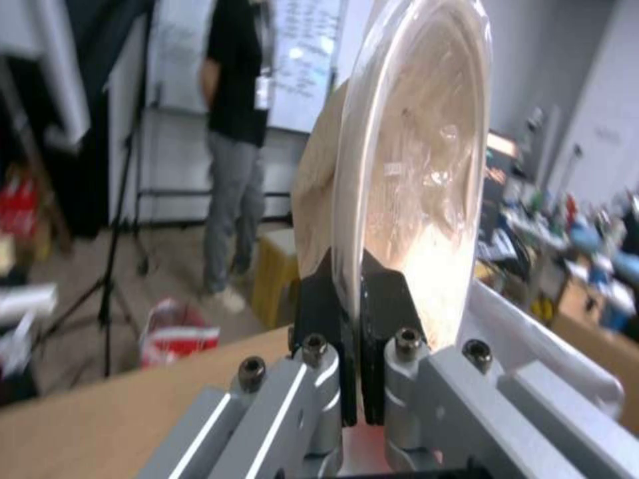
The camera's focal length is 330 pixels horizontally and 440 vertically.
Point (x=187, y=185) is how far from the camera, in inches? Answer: Its depth is about 101.8 in.
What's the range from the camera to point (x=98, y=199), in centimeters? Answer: Approximately 220.5 cm.
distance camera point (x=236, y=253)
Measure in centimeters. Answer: Estimated at 219.2 cm.
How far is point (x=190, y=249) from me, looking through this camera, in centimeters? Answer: Roughly 231.3 cm from the viewpoint.
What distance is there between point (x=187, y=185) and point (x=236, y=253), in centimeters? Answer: 74.6 cm
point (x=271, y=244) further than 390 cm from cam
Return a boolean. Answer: false
